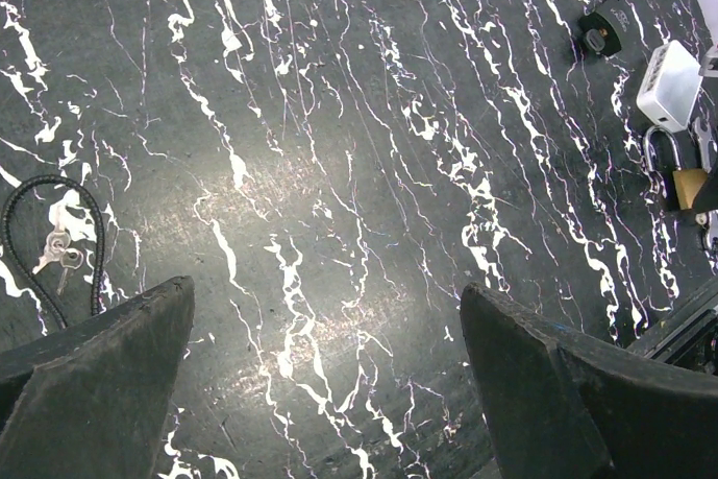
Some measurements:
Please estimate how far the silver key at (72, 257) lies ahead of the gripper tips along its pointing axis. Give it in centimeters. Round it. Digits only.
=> 11
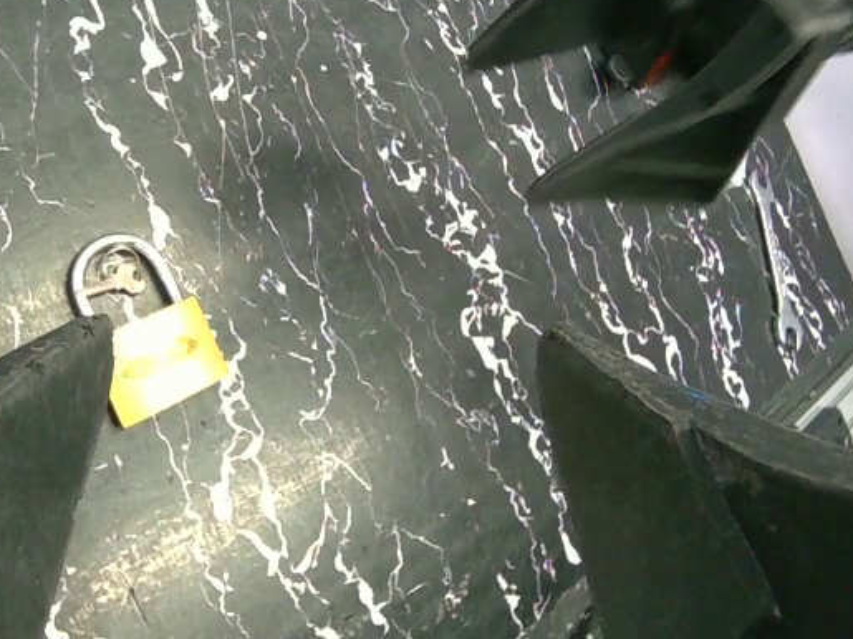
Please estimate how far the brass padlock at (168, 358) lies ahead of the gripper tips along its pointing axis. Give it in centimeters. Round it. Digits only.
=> 12
